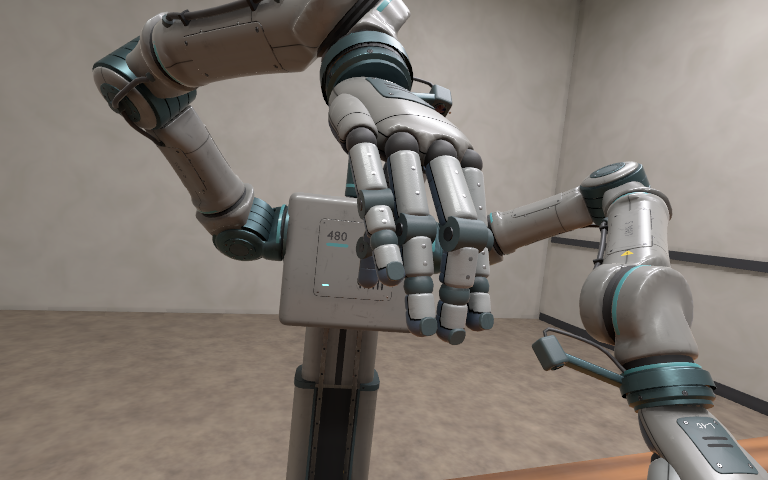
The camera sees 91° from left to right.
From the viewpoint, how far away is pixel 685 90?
3.56 meters

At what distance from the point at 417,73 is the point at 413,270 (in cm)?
455.0

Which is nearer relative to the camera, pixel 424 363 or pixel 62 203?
pixel 424 363

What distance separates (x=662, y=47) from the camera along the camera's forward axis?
3.80 m

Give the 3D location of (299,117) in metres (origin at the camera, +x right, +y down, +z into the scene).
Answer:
(-0.877, -1.271, 3.937)

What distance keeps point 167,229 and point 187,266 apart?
401 mm

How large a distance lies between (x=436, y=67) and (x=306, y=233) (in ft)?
13.90

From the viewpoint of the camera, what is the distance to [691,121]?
3.48m

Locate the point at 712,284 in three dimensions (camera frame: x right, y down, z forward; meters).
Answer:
(2.789, 0.378, 3.220)

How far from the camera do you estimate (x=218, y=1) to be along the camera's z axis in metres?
3.61

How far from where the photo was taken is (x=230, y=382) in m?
2.45

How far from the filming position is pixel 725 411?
2.81m

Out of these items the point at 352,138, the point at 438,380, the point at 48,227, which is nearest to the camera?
the point at 352,138

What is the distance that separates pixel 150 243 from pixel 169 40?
383.2cm

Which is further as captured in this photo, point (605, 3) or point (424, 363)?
point (605, 3)

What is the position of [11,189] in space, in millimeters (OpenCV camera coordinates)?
(-3202, -434, 3261)

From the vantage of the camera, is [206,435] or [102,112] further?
[102,112]

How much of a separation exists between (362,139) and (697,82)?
180.14 inches

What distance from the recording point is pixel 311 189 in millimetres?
4045

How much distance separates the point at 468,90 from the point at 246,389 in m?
3.92

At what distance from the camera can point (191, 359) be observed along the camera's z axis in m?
2.73

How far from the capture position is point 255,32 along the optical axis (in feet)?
1.05

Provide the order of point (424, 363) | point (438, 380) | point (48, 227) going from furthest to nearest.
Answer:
1. point (48, 227)
2. point (424, 363)
3. point (438, 380)
